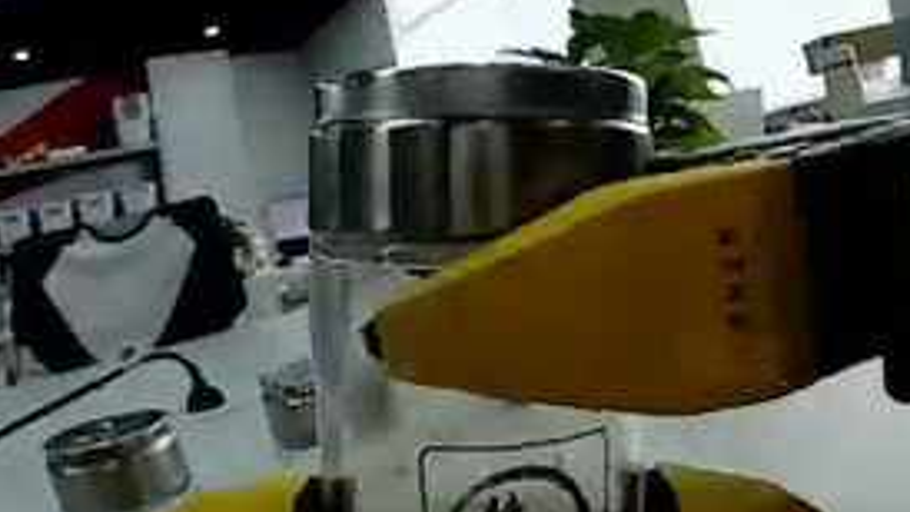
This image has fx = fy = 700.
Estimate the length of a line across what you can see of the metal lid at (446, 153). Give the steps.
Actual span: about 4.7 cm
Edge pixels: (314, 160), (649, 143)
Apparent span = sqrt((649 - 314)^2 + (160 - 143)^2) = 335 px
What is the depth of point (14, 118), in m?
4.300
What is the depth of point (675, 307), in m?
0.068
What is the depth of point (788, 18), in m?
2.359
